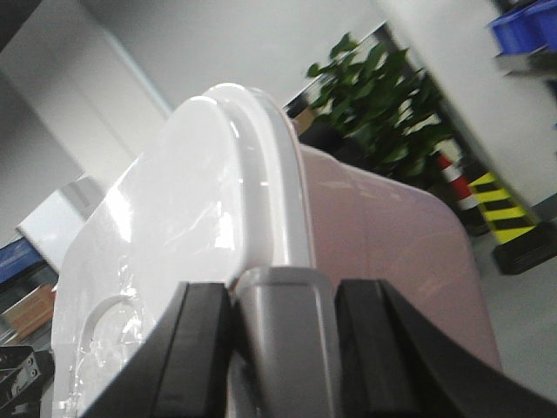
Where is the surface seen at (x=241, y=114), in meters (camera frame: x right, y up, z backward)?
(-0.016, 0.034, -0.183)

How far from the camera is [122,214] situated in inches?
10.09

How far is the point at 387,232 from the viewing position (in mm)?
231

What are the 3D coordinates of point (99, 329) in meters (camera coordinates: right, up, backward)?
(-0.100, -0.075, -0.241)

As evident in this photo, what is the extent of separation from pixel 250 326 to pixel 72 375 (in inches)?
8.33

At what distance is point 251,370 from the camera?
10.0cm

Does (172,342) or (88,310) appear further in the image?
(88,310)

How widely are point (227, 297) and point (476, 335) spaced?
22.2cm

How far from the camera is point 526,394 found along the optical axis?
2.65 inches

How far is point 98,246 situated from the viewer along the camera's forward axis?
0.894 feet

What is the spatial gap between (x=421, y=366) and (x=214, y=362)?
0.124ft

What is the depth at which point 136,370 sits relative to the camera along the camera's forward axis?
7.7 cm

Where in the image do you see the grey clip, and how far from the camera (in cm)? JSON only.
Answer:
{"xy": [283, 332], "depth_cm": 9.8}

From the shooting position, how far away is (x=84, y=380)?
24.3 centimetres

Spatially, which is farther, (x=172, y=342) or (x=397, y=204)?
(x=397, y=204)

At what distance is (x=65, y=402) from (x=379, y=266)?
207 millimetres

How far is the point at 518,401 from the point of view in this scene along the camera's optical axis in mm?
65
